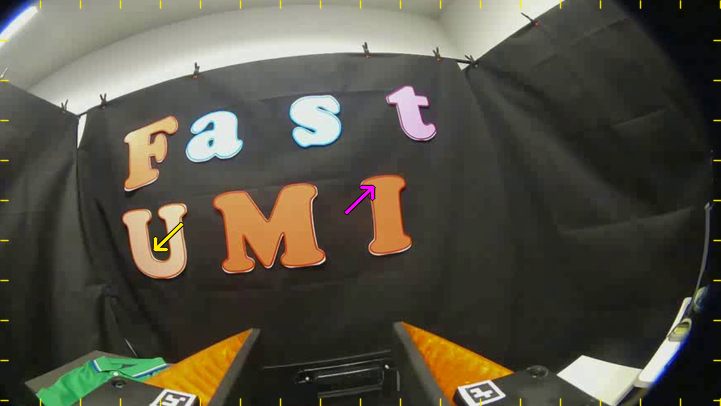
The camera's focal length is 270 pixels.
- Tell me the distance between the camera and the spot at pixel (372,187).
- 1043 mm or so.
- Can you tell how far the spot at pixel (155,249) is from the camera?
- The depth is 886 mm.
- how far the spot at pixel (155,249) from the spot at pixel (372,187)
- 948 mm
